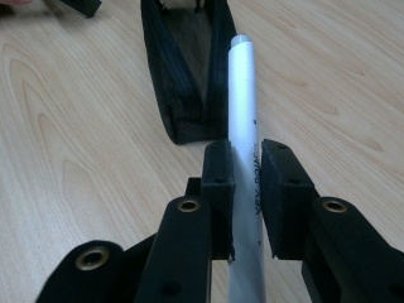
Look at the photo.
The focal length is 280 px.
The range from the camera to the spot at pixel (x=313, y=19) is 32.3cm.
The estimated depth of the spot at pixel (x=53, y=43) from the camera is 30.7cm.
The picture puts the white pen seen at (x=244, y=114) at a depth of 11.8cm.
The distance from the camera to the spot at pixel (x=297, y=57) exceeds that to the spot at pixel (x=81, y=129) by 4.3cm.
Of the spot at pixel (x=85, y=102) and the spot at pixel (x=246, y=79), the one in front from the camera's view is the spot at pixel (x=246, y=79).
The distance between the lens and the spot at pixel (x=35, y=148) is 23.7cm.
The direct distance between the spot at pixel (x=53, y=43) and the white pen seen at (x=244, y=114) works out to 28.0cm.
